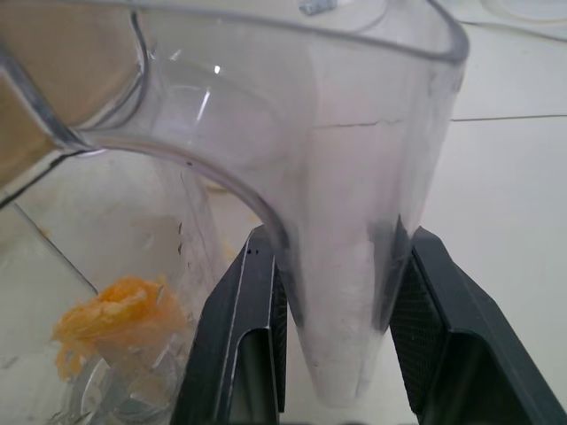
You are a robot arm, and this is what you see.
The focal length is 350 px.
[INFO] the spot at pixel [219, 289] distance to camera (cm): 7
[INFO] the spot at pixel [247, 295] to the spot at pixel [546, 27] dist (cm): 43
[INFO] the spot at pixel [87, 341] camera depth (cm): 12
[INFO] camera-to-spot at pixel [539, 34] distance (cm): 33
[INFO] d(the spot at pixel [219, 289], the spot at pixel [539, 34]) (cm): 42
[INFO] the spot at pixel [546, 27] farther than the spot at pixel [247, 295] by (cm): 27
[INFO] distance from camera to the spot at pixel [245, 247] (cm): 7
